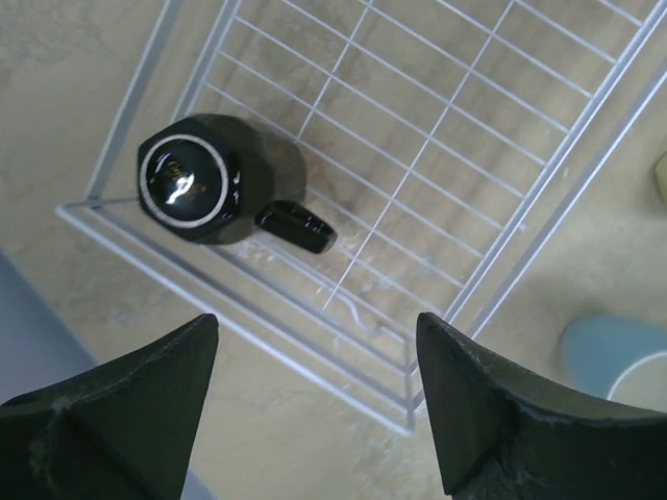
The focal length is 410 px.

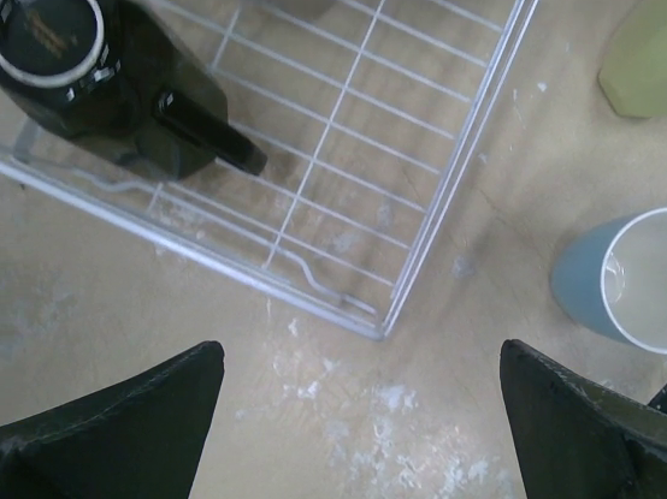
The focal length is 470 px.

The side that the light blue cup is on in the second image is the right.
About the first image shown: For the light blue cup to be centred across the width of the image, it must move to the left.
